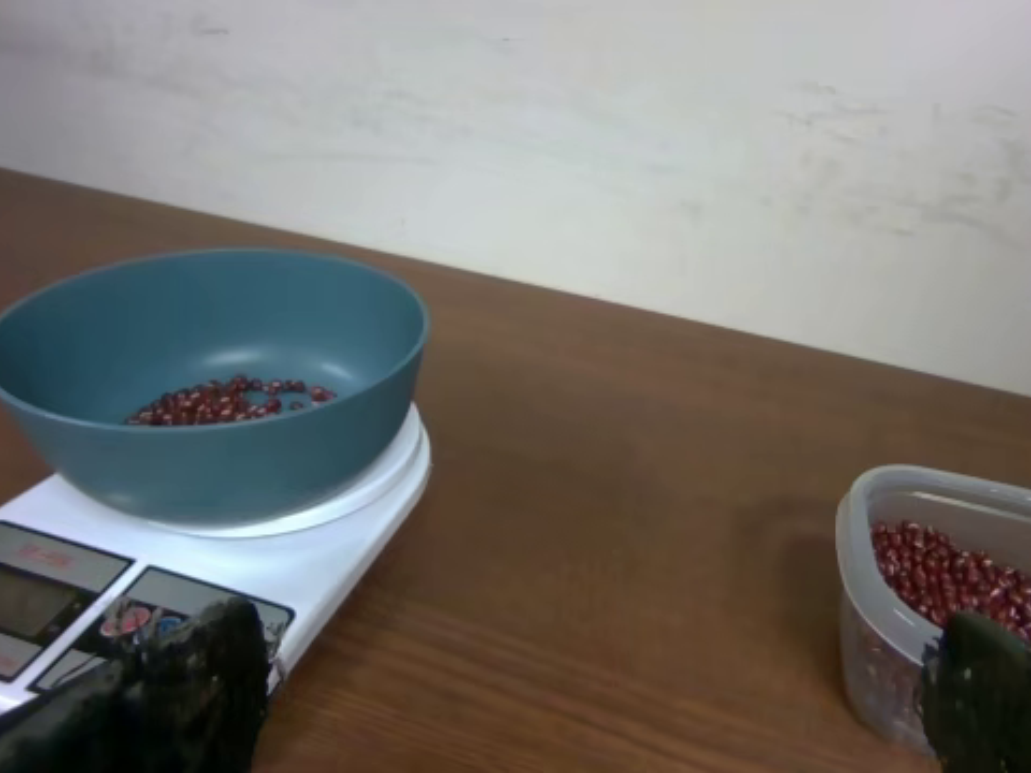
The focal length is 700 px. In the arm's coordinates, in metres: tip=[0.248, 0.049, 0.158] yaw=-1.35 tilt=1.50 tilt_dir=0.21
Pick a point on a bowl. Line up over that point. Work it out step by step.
Bowl: pixel (151, 325)
Going straight down, the gripper lands: below the picture
Offset right in the picture ~ -0.219 m
Offset up in the picture ~ 0.250 m
Picture right, in the arm's axes = (cos(yaw), sin(yaw)) = (cos(-1.35), sin(-1.35)) = (0.219, -0.976)
Picture up, in the arm's axes = (-sin(yaw), cos(yaw)) = (0.976, 0.219)
Move = offset right * picture right + offset up * picture up = -0.219 * (0.219, -0.976) + 0.250 * (0.976, 0.219) = (0.196, 0.268) m
Target = tip + move = (0.248, 0.049) + (0.196, 0.268) = (0.444, 0.317) m
Length of the move = sqrt(0.196**2 + 0.268**2) = 0.332 m
Lined up to begin with (within 0.02 m)? 0.332 >= 0.02, so no
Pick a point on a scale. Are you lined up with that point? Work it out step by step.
Scale: pixel (65, 570)
Going straight down, the gripper lands: below the picture
Offset right in the picture ~ -0.200 m
Offset up in the picture ~ 0.138 m
Picture right, in the arm's axes = (cos(yaw), sin(yaw)) = (cos(-1.35), sin(-1.35)) = (0.219, -0.976)
Picture up, in the arm's axes = (-sin(yaw), cos(yaw)) = (0.976, 0.219)
Move = offset right * picture right + offset up * picture up = -0.200 * (0.219, -0.976) + 0.138 * (0.976, 0.219) = (0.091, 0.225) m
Target = tip + move = (0.248, 0.049) + (0.091, 0.225) = (0.339, 0.274) m
Length of the move = sqrt(0.091**2 + 0.225**2) = 0.243 m
Lined up (within 0.02 m)? 0.243 >= 0.02, so no
